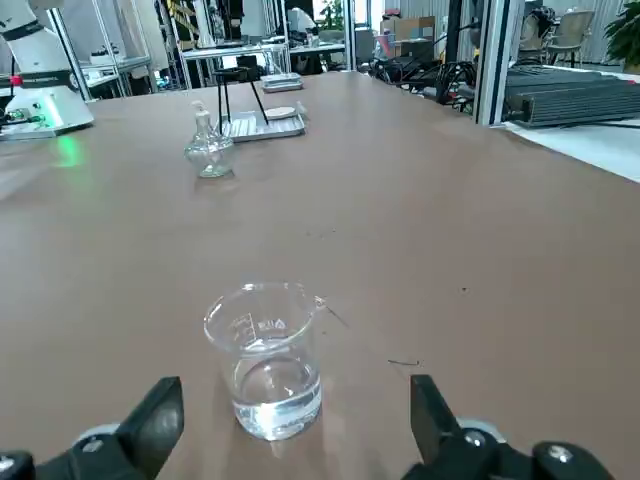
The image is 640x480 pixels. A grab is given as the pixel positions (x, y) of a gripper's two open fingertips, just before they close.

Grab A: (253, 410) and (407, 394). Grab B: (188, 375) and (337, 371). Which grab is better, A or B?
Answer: B

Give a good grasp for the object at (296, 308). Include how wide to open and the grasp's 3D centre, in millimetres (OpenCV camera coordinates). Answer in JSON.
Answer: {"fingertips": [[195, 351], [328, 342]], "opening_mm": 76, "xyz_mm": [-34, 60, 219]}

